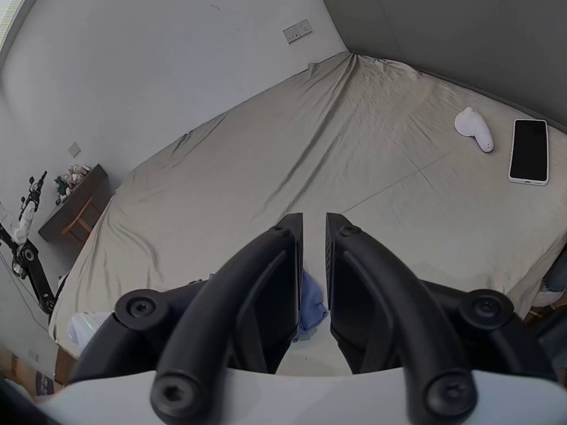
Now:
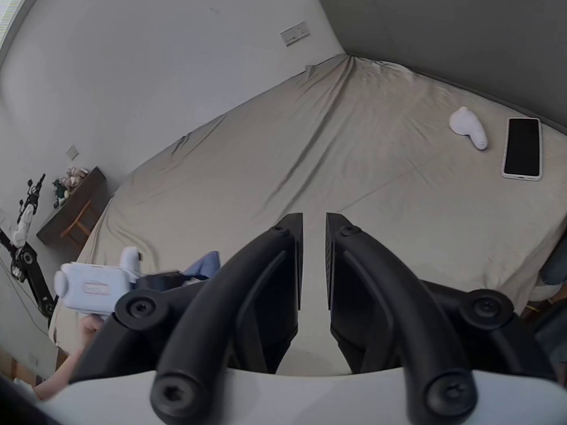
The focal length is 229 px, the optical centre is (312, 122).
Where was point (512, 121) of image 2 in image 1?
[519, 123]
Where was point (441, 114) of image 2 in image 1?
[445, 115]
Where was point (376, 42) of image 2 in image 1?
[380, 40]
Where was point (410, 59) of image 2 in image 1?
[413, 58]
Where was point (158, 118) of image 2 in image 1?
[159, 116]
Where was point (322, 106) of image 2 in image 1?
[324, 105]
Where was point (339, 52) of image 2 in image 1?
[341, 49]
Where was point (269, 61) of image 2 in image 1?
[272, 58]
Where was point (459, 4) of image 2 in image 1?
[465, 2]
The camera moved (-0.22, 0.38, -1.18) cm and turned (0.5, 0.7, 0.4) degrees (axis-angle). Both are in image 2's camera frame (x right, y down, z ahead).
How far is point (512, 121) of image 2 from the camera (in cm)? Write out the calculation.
In image 1: (519, 123)
Lens distortion: too large to triangulate
Depth ≈ 37.7 cm
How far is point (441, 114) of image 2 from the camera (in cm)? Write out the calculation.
In image 1: (445, 115)
Lens distortion: too large to triangulate
Depth ≈ 52.9 cm
